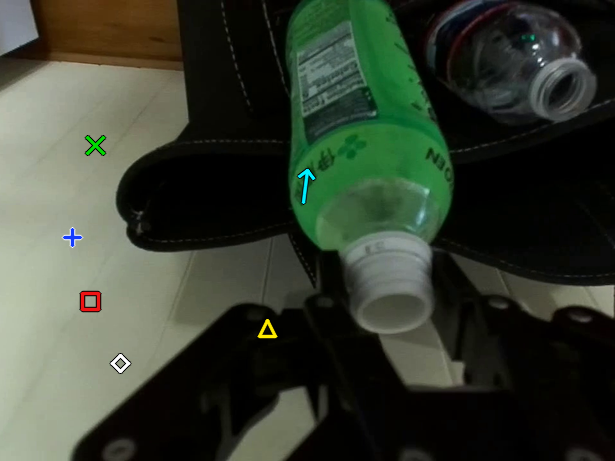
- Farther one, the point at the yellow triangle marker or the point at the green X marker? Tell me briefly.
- I'd go with the point at the green X marker.
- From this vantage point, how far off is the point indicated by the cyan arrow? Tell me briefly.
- About 178 mm from the camera.
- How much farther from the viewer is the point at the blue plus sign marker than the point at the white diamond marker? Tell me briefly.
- Close to 132 mm.
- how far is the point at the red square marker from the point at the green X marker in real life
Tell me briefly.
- Roughly 345 mm in a straight line.
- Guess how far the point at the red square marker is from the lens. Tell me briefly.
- Estimated at 448 mm.
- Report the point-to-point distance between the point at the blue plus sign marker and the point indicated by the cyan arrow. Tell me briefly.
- 439 mm
